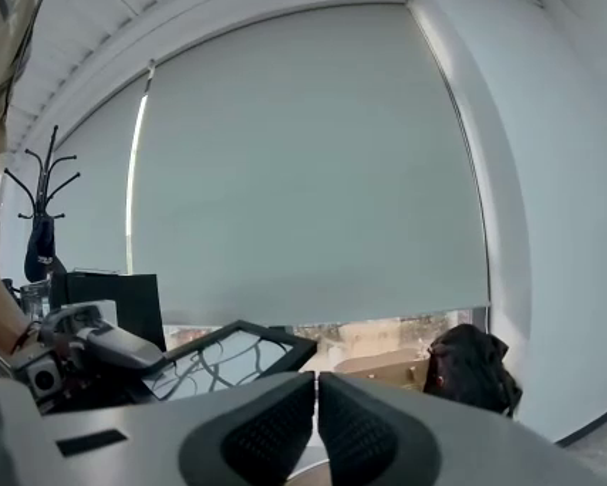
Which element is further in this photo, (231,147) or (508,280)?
(231,147)

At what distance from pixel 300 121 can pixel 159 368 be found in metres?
0.981

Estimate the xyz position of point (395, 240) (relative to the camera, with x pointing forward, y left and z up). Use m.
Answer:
(0.759, -0.344, 0.012)

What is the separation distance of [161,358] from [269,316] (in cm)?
71.7

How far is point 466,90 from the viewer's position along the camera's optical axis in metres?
0.671

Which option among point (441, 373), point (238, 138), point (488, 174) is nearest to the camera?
point (441, 373)

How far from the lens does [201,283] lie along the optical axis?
0.903 metres

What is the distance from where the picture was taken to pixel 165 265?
3.136ft

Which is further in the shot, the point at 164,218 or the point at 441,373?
the point at 164,218

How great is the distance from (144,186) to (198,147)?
39.3 cm

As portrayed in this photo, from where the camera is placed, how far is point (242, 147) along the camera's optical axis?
0.927 m

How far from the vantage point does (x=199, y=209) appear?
940mm

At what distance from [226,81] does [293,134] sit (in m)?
0.561

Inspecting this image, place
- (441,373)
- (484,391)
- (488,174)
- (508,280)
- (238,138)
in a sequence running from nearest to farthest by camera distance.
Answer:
(484,391), (441,373), (508,280), (488,174), (238,138)

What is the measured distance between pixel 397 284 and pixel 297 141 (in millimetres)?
707

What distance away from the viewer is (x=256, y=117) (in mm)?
931

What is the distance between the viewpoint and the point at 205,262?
908 millimetres

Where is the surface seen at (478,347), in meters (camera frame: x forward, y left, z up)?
(0.462, -0.503, -0.293)

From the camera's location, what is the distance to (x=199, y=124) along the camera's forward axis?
0.999m

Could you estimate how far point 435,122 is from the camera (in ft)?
2.531

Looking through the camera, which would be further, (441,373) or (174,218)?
(174,218)

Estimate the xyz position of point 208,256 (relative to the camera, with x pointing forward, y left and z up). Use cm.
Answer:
(90.7, 41.9, -5.5)

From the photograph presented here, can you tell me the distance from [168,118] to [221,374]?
4.663 feet
